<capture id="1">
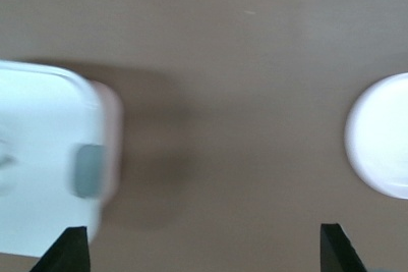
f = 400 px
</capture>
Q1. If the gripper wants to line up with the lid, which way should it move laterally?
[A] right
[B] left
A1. [B] left

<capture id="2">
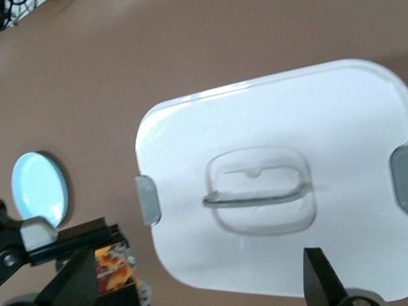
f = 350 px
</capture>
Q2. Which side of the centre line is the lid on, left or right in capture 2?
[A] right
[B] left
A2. [A] right

